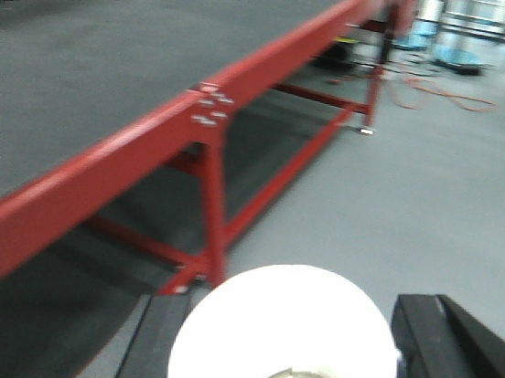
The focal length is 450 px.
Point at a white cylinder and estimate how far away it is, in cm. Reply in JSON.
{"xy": [277, 319], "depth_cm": 13.5}
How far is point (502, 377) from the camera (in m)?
0.084
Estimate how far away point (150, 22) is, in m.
1.313
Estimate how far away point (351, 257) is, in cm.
164.3
